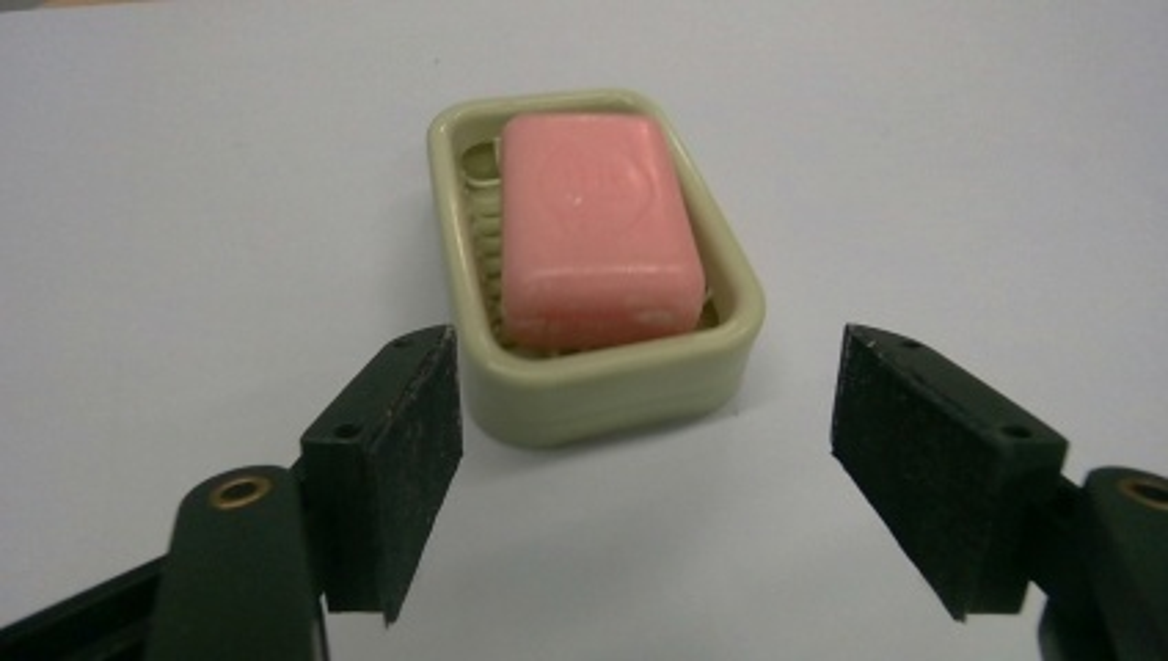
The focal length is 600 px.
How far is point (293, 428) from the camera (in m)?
0.171
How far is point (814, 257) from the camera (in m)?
0.220
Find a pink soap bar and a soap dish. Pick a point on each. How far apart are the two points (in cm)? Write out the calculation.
Pink soap bar: pixel (601, 265), depth ≈ 15.7 cm
Soap dish: pixel (546, 397), depth ≈ 15.5 cm
Offset in the image plane ≈ 3.7 cm
Depth offset = 15.7 - 15.5 = 0.2 cm
Distance = sqrt(offset in the image plane^2 + depth offset^2) = sqrt(3.7^2 + 0.2^2) = 3.7 cm
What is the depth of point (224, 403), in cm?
17.5
